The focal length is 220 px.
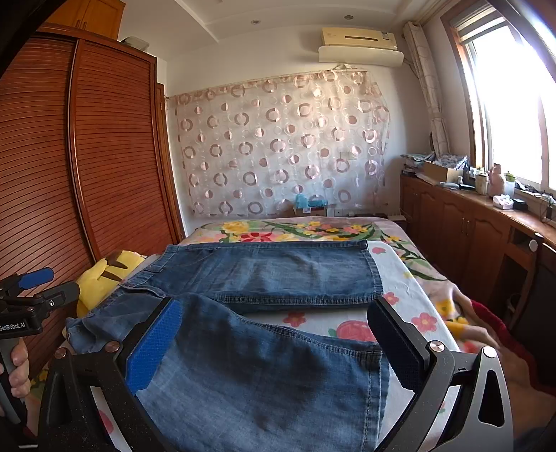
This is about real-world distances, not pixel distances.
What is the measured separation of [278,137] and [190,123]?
929mm

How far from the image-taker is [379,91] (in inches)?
71.97

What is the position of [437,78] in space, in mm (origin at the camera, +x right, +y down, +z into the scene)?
(1467, -1395, 1366)

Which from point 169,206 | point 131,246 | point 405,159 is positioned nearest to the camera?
point 131,246

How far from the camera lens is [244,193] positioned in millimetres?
2312

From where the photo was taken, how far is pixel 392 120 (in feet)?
6.256

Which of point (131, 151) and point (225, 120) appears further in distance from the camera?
point (225, 120)

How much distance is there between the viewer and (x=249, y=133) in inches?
83.38

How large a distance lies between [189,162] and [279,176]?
0.961 meters

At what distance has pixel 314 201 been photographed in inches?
86.55

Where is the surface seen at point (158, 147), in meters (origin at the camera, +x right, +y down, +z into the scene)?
(-0.796, -0.537, 1.304)

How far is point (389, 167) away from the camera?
6.746ft

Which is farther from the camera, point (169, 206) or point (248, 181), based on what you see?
point (248, 181)

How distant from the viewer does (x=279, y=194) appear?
7.556 ft

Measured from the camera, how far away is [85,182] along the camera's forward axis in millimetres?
742

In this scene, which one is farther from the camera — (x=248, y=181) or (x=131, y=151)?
(x=248, y=181)

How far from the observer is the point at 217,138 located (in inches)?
84.11

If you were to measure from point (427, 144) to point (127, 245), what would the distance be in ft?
8.909

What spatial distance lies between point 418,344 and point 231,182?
2331 mm

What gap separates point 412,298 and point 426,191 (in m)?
1.735

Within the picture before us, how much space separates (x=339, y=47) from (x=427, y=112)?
3.306 feet

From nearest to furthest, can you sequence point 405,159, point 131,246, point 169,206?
point 131,246, point 169,206, point 405,159

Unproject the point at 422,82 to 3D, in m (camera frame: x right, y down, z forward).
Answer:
(1.331, -1.347, 1.467)
